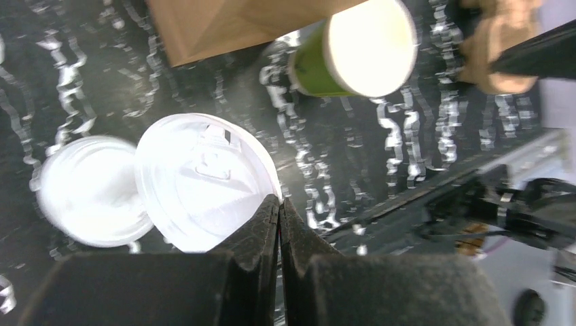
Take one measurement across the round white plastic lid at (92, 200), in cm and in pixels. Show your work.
Real size ≈ 9.4 cm
Opposite edges: (78, 139), (103, 246)
Size in pixels = sqrt((103 - 78)^2 + (246 - 139)^2) = 110 px
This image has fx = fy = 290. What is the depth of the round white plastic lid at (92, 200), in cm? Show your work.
Depth = focal length * real size / size in pixels = 290 * 9.4 / 110 = 24.8 cm
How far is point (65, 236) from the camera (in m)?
0.27
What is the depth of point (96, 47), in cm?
26.0
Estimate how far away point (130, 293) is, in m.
0.03
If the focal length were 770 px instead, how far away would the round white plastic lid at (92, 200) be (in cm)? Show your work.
Depth = focal length * real size / size in pixels = 770 * 9.4 / 110 = 65.8 cm
